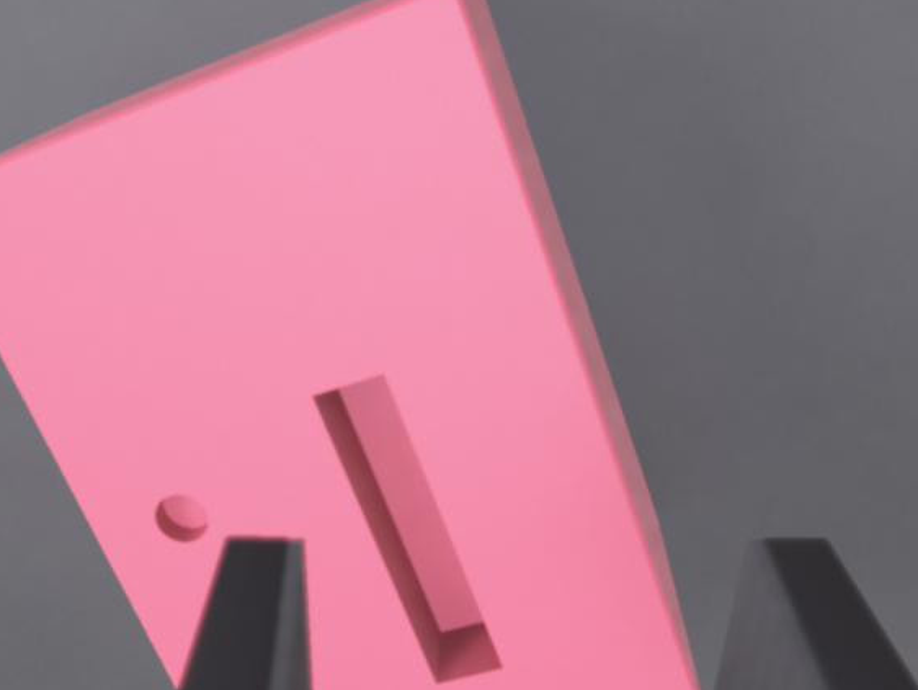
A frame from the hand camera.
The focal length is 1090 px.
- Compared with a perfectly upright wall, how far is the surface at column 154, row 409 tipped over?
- 90 deg.
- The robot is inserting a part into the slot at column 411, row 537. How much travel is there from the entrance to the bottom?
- 0.011 meters.
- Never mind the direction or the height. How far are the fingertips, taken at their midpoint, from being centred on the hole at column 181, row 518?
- 0.043 meters.
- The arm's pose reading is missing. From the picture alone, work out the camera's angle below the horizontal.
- 69 deg.
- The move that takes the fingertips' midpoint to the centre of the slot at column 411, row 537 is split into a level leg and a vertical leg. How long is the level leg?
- 0.019 meters.
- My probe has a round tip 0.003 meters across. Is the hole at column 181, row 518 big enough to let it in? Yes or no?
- Yes.
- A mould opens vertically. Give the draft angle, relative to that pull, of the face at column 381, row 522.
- 0 deg.
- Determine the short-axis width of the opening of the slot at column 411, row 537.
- 0.009 meters.
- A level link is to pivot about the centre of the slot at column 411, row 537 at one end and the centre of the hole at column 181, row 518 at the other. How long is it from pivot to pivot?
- 0.029 meters.
